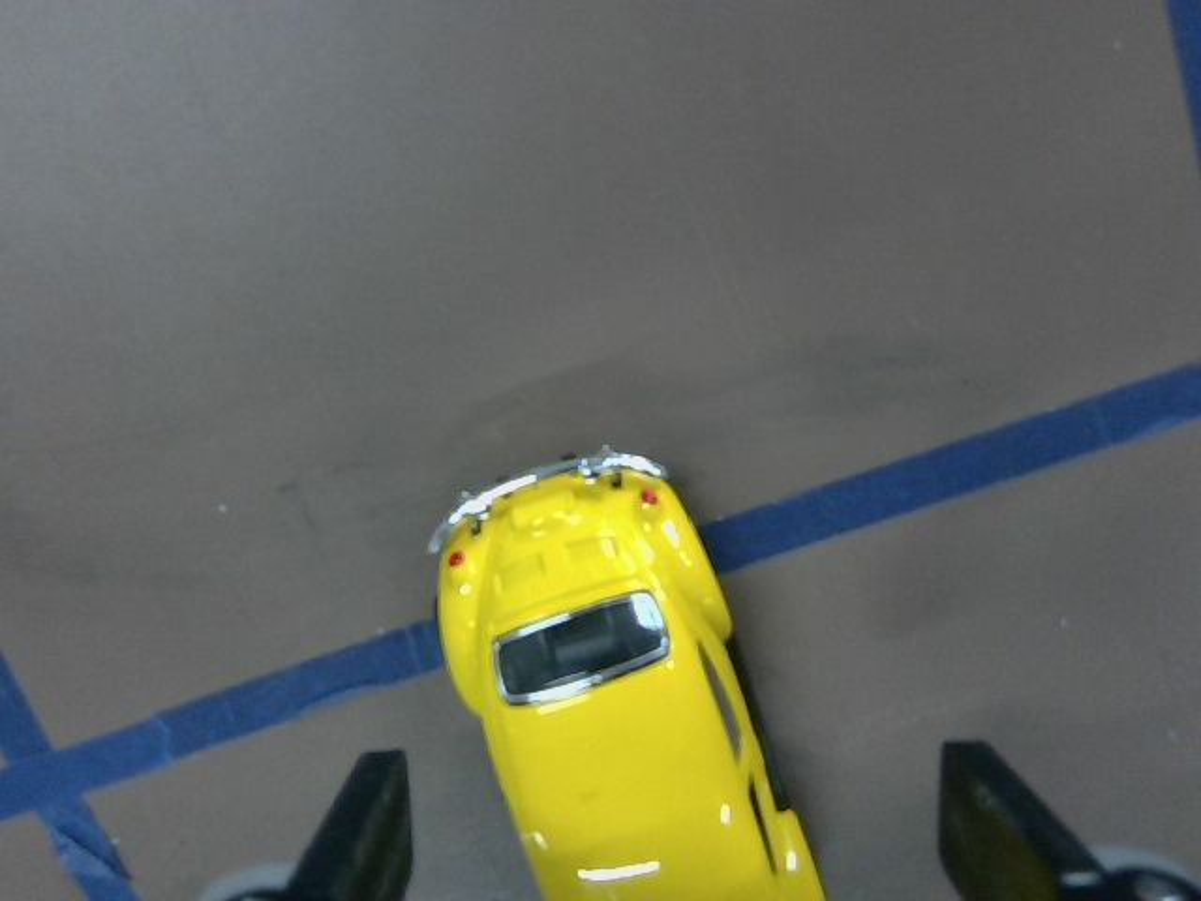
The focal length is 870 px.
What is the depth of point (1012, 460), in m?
0.155
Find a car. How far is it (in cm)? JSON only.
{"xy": [586, 629], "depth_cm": 12.9}
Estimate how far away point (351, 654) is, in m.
0.162
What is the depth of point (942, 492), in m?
0.156
